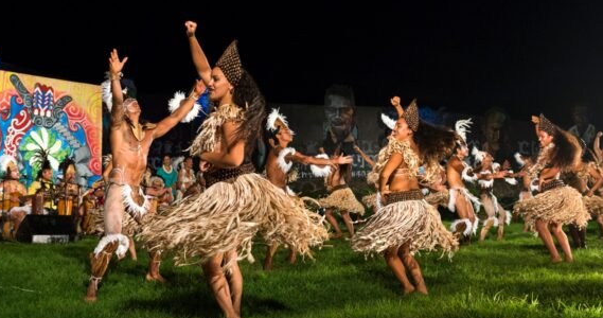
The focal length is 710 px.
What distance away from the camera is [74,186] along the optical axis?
1548 centimetres

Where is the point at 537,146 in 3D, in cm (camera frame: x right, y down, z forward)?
(968, -50, 2948)

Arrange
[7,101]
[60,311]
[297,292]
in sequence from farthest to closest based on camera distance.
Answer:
[7,101] > [297,292] > [60,311]

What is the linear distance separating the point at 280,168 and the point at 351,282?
2.48 metres

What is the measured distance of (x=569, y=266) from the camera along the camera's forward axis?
30.9 ft

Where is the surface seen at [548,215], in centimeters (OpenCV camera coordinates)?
(342, 79, 999)

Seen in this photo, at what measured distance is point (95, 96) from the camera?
17.9m

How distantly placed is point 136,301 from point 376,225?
2.41 metres

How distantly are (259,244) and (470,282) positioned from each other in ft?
18.2

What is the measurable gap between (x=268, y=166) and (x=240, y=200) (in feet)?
15.0

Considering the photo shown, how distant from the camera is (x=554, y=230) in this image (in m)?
10.2

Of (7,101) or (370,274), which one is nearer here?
(370,274)

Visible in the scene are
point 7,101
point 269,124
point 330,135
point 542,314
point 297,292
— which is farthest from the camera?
point 330,135

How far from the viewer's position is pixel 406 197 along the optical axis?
718 cm

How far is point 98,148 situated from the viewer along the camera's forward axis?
17.6 meters

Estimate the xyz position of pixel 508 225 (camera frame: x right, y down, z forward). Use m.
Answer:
(5.51, 1.77, 19.17)

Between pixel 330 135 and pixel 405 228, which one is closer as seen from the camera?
pixel 405 228

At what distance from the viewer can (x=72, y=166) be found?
593 inches

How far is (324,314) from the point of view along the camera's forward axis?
5588 millimetres

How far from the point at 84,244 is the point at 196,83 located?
22.8ft

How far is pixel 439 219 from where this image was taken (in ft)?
23.7

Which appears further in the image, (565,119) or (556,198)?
(565,119)

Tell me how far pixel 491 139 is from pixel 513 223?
831cm
